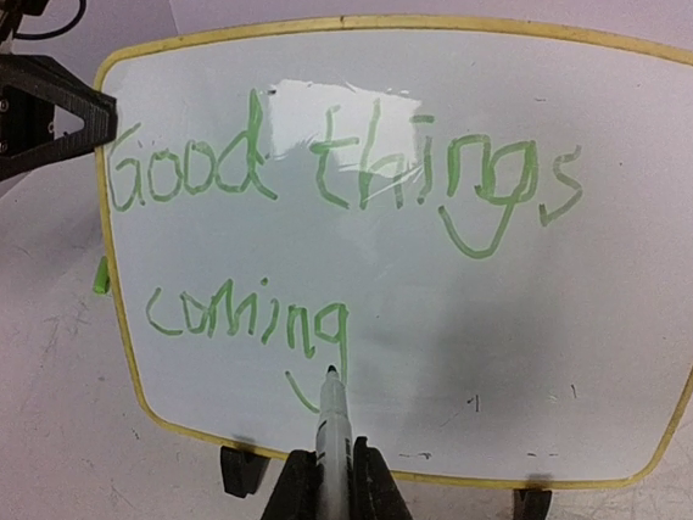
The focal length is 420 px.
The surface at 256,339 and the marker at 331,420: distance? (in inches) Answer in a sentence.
The distance of the surface at 256,339 from the marker at 331,420 is about 3.4 in.
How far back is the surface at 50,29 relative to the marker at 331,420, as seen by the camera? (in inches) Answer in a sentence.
Compared with the marker at 331,420, the surface at 50,29 is farther from the lens by 14.9 in.
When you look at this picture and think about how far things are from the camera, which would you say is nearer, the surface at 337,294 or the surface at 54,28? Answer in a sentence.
Of the surface at 337,294 and the surface at 54,28, the one in front from the camera's view is the surface at 337,294.
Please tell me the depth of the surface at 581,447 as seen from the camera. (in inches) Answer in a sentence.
The surface at 581,447 is at a depth of 6.5 in.
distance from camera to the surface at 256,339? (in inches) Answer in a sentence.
Along the camera's viewing axis, the surface at 256,339 is 7.3 in out.
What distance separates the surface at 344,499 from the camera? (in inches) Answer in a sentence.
The surface at 344,499 sits 3.1 in from the camera.
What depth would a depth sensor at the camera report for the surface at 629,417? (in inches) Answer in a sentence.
In camera coordinates, the surface at 629,417 has a depth of 6.1 in.
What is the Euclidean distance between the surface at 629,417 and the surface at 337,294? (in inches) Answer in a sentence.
The surface at 629,417 and the surface at 337,294 are 5.8 in apart.
